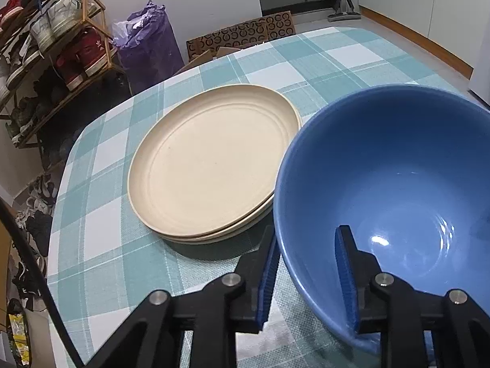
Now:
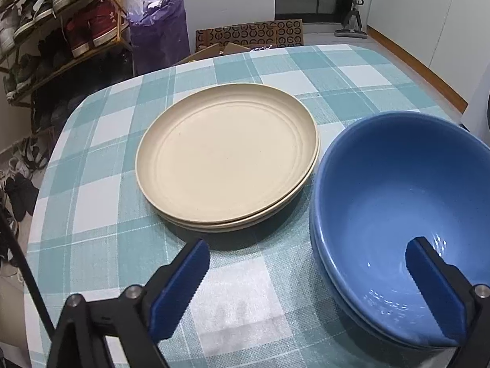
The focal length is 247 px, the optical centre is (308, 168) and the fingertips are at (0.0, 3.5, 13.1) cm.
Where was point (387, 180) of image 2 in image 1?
[373, 164]
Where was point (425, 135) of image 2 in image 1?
[408, 107]
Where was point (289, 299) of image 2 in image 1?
[288, 303]
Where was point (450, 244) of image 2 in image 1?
[460, 227]
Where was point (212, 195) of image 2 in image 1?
[204, 205]
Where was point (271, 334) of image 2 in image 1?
[273, 341]
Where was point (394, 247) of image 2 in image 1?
[394, 238]
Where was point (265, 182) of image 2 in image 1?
[254, 184]
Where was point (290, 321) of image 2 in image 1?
[291, 326]
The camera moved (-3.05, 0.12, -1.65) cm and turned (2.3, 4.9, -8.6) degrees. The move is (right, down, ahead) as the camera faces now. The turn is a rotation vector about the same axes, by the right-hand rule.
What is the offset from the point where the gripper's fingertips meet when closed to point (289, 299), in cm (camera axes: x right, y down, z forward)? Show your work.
Match in image 1: (288, 303)
Lens distortion: noticeable, but triangulation still works here
With the camera's turn undone = (288, 303) rotated by (-2.3, -4.9, 8.6) degrees = (244, 312)
Shift in x = 244 - 289 = -45 px
Pixels from centre = 244 - 308 = -64 px
Depth = (focal length * move right - pixels from centre * move ahead) / shift = (247 * (-3.05) - (-64) * (-1.65)) / (-45) = (-753.35 - 105.6) / (-45) = -858.95 / (-45) = 19.1 cm
Right of the camera: about -1.6 cm
Down from the camera: about 11.2 cm
Offset = (right, down, depth) - fingertips = (-1.6, 11.2, 19.1) - (0.0, 3.5, 13.1) = (-1.6, 7.7, 6.0) cm
If I closed now, would that point be between the fingertips? no
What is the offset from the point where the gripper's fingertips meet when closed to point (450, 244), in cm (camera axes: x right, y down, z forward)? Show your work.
Match in image 1: (460, 227)
Lens distortion: too large to triangulate
Estimated depth: about 18.4 cm
Right of the camera: about 12.6 cm
Down from the camera: about 6.7 cm
Offset = (right, down, depth) - fingertips = (12.6, 6.7, 18.4) - (0.0, 3.5, 13.1) = (12.6, 3.2, 5.3) cm
If I closed now, would that point be between the fingertips? no
